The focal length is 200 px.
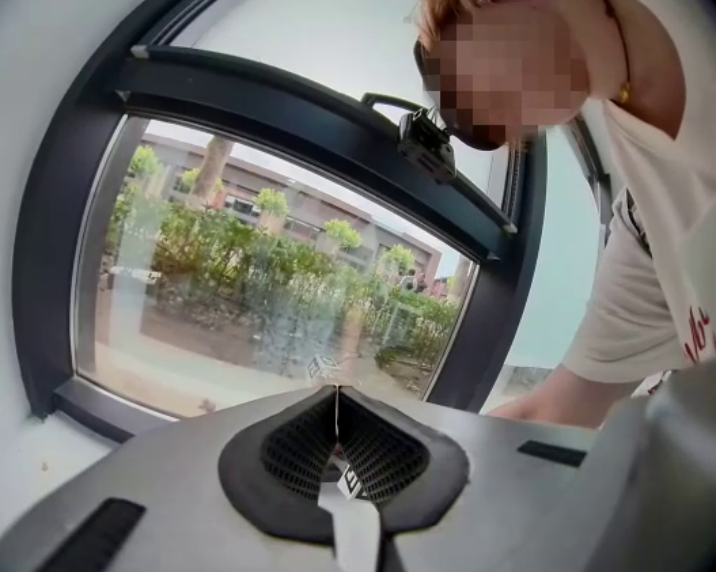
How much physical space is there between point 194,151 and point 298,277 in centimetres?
31.0

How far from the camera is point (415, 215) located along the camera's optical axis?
403 mm

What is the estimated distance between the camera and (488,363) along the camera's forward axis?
41.9 centimetres

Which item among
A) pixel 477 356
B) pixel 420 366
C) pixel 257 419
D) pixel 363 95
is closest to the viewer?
pixel 257 419

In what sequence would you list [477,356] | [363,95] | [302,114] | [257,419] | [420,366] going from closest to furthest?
[257,419]
[302,114]
[363,95]
[477,356]
[420,366]

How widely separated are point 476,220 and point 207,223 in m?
0.52

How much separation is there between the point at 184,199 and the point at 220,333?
0.26 meters

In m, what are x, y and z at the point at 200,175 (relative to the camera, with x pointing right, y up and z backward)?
(-0.276, 0.196, -0.277)

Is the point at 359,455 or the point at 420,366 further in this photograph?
the point at 420,366

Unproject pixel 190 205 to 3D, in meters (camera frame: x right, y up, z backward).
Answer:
(-0.294, 0.143, -0.282)

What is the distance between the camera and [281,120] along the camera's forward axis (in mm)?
230

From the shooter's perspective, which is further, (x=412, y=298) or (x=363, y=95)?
(x=412, y=298)

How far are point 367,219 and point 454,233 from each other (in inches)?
7.54

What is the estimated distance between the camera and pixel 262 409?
0.08 meters

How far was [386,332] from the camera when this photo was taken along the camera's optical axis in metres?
0.47

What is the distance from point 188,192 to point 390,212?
1.289 feet

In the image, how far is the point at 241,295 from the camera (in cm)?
34.7

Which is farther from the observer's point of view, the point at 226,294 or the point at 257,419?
the point at 226,294

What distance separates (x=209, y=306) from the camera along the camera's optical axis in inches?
12.97

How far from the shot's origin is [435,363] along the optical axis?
53.5 cm

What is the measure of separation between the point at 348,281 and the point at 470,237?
0.915ft

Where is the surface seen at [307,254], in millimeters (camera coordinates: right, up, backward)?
(-94, 59, -375)

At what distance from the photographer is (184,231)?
0.29 meters
